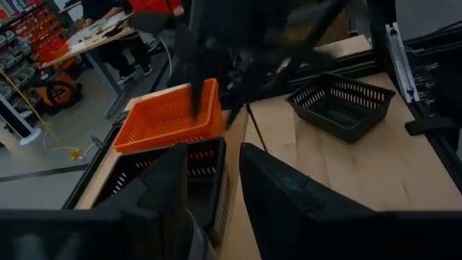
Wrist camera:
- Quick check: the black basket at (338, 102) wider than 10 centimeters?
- Yes
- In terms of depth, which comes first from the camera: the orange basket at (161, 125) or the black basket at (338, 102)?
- The orange basket
